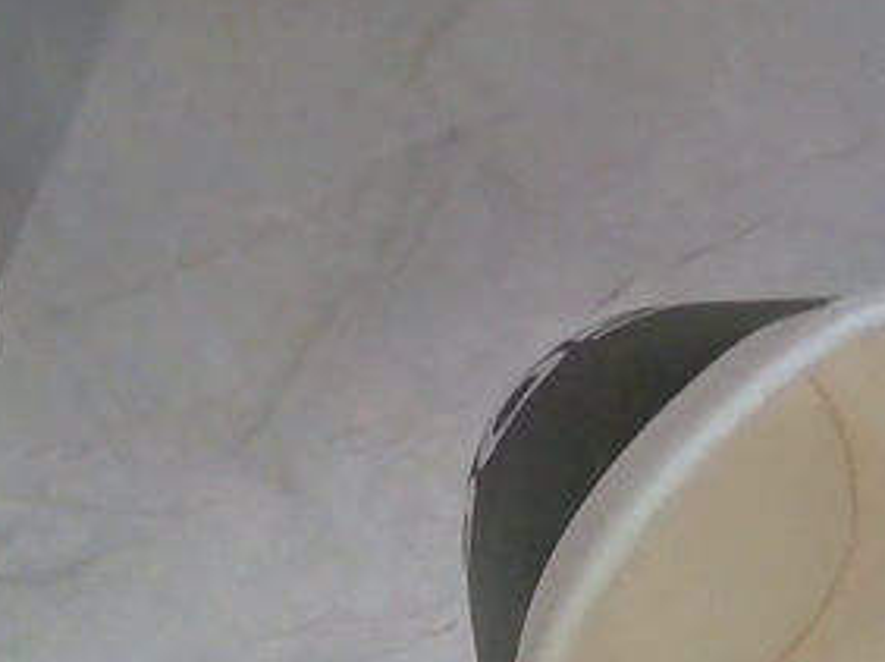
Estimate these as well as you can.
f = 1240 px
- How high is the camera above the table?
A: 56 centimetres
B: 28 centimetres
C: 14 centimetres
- B
